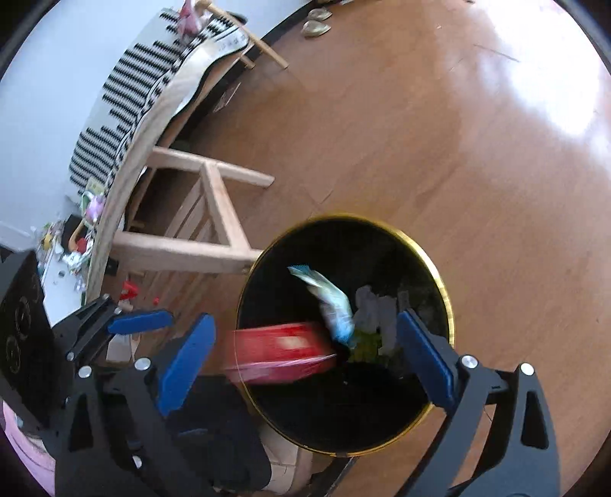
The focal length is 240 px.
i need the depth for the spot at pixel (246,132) 96.3 centimetres.
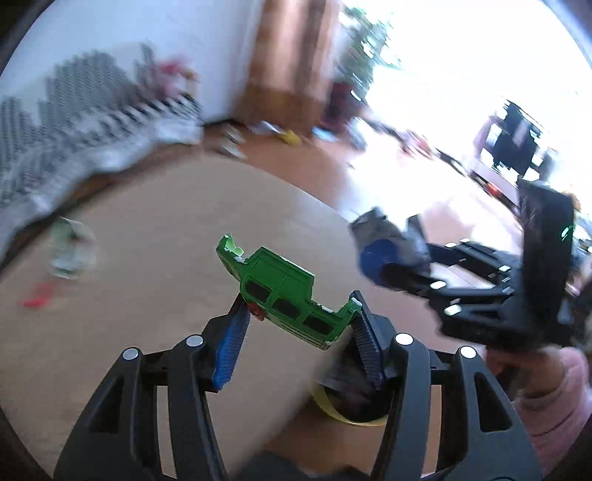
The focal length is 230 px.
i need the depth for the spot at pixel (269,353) 23.0 centimetres.
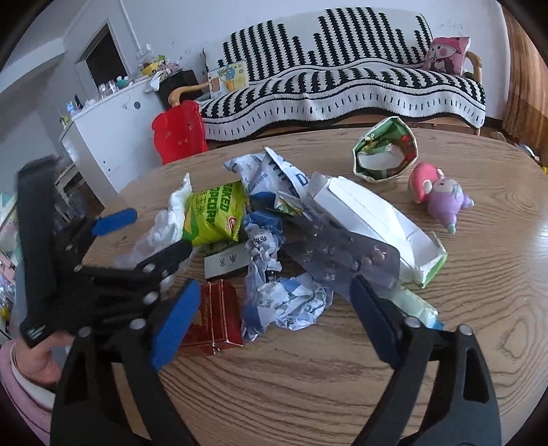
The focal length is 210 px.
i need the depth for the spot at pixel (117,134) 97.6 centimetres.
